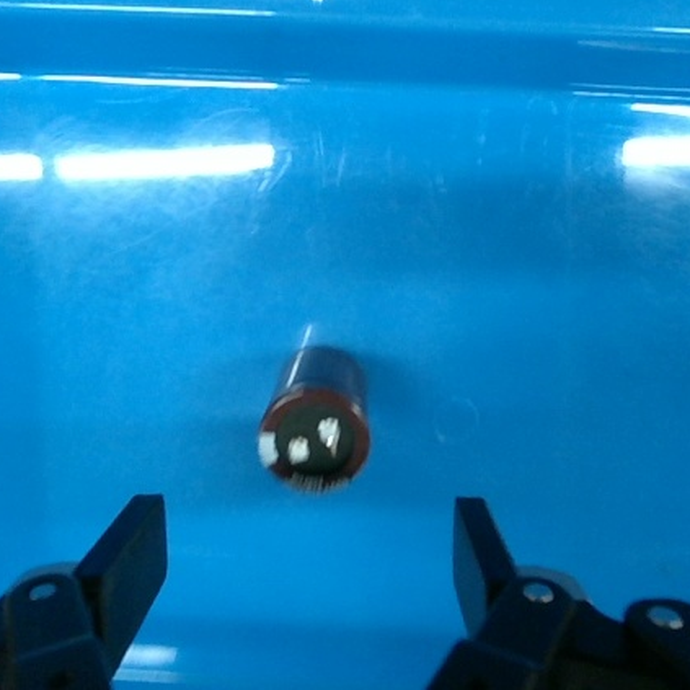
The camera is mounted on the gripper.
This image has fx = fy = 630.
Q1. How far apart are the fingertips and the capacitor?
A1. 3.2 centimeters.

